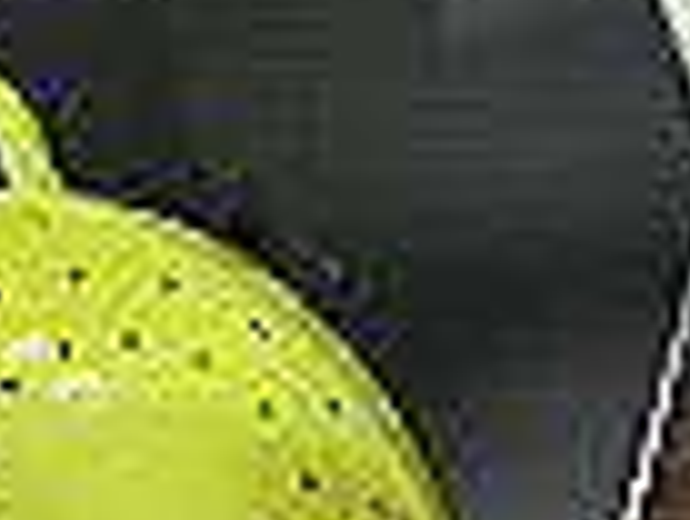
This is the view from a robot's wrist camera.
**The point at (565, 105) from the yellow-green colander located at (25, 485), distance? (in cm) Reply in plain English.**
Roughly 31.2 centimetres in a straight line.

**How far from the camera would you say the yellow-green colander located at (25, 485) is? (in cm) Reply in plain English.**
Close to 15.0 centimetres.

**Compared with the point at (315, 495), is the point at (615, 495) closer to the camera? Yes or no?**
No

